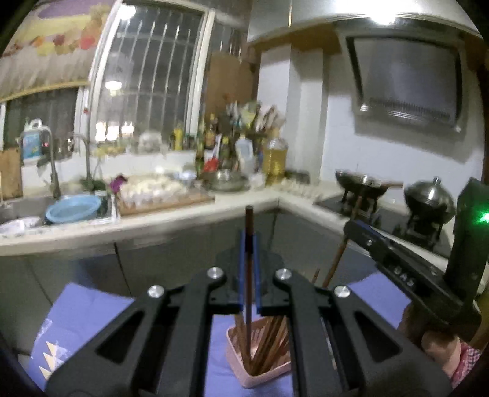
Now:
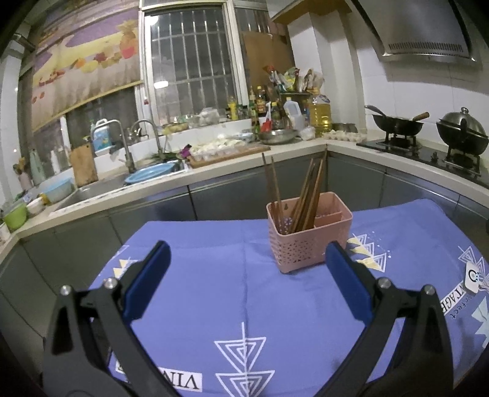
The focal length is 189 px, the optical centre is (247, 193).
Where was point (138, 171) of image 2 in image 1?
[63, 198]
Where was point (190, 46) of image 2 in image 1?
[152, 53]
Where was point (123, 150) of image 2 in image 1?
[50, 167]
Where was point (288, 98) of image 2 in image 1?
[242, 136]
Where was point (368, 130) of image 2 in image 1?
[321, 181]
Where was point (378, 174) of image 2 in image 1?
[334, 242]
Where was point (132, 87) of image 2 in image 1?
[76, 88]
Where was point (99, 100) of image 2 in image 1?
[42, 94]
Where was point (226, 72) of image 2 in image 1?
[181, 93]
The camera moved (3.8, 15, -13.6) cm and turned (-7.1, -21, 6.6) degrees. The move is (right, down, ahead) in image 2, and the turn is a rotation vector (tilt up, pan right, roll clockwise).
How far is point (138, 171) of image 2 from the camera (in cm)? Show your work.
Match in image 1: (63, 198)
Lens distortion: too large to triangulate
Estimated depth ≈ 88.7 cm
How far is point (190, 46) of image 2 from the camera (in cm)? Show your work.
Match in image 1: (152, 53)
Lens distortion: too large to triangulate
Estimated depth ≈ 111.8 cm
